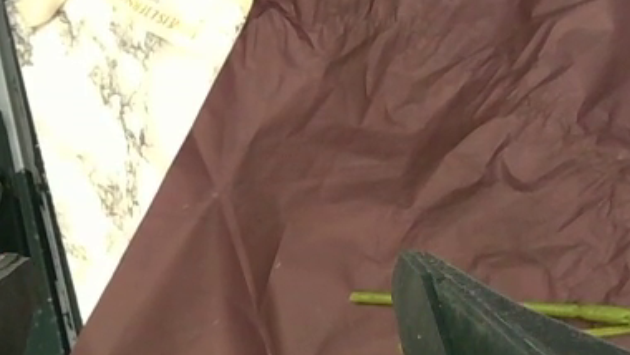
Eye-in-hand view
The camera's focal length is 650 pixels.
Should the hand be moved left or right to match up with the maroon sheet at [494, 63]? Pretty sure it's right.
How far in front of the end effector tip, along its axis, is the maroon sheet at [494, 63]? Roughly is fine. Roughly 21 cm ahead of the tips.
